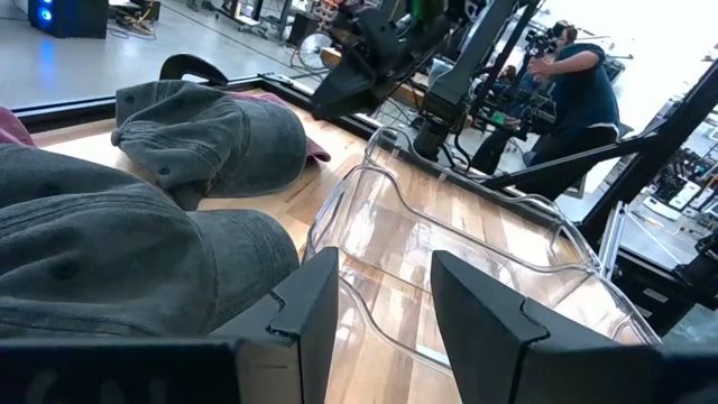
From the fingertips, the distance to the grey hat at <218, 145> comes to 310 mm.
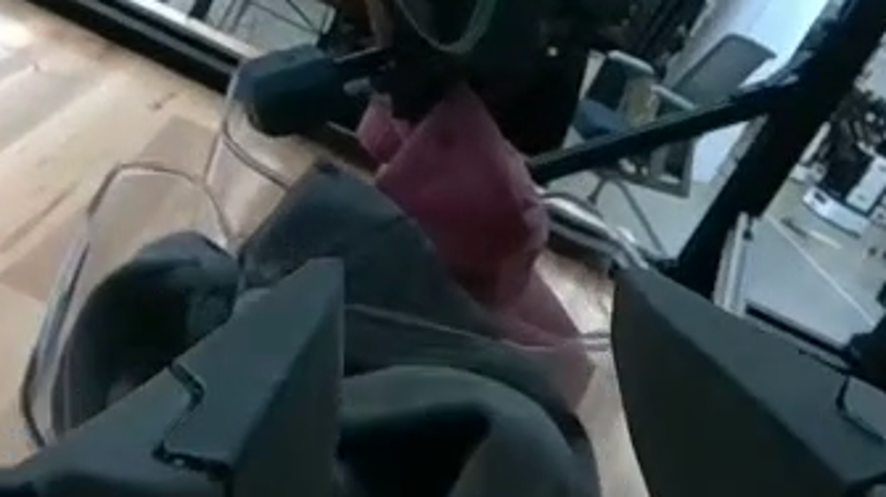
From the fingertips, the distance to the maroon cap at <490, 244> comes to 276 mm.
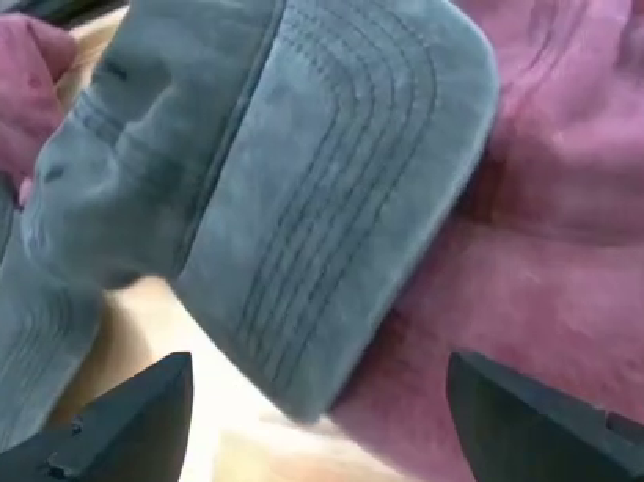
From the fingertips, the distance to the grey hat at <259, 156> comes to 74 mm.
